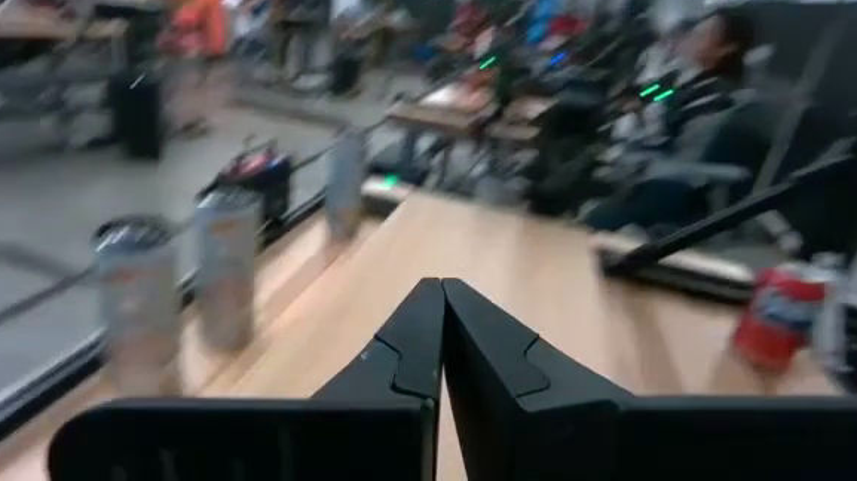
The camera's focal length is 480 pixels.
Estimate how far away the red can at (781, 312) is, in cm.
56.2
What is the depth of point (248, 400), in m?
0.036
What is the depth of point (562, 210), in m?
0.538
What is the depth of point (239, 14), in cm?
508.2
